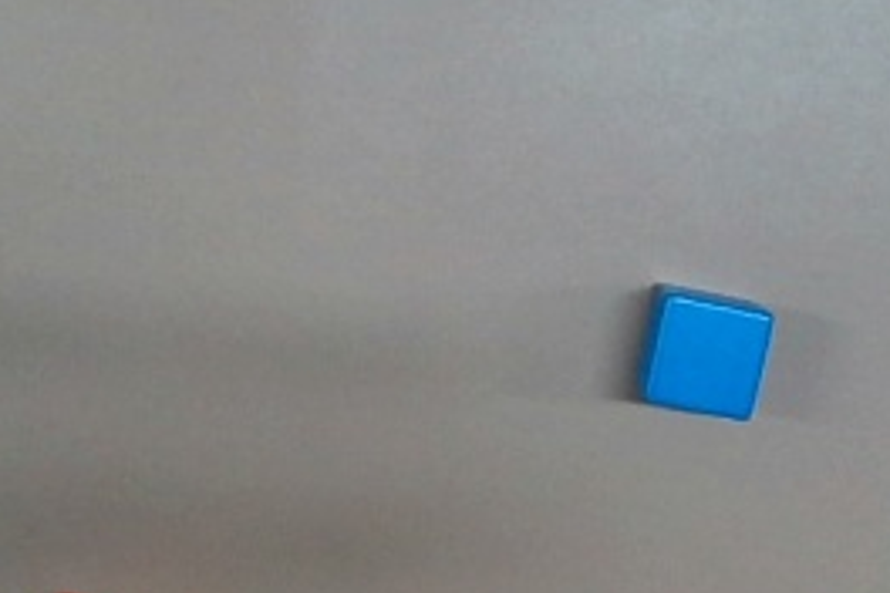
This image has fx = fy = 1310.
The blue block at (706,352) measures 5.5 centimeters across.
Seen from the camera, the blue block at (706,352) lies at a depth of 58.1 centimeters.
